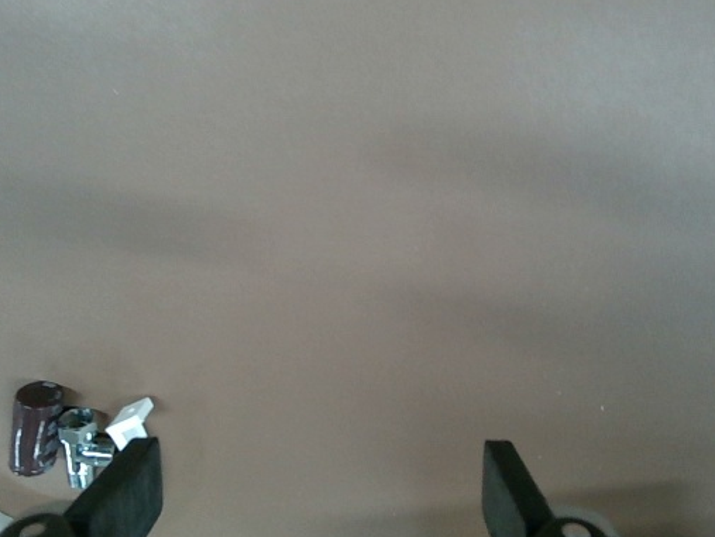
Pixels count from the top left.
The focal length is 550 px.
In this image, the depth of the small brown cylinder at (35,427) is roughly 0.369 metres.
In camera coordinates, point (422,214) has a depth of 0.346 metres.
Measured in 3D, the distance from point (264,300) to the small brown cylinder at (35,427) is 0.180 metres.
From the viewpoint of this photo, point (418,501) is 0.423 metres away.
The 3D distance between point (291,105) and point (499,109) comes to 0.124 metres.
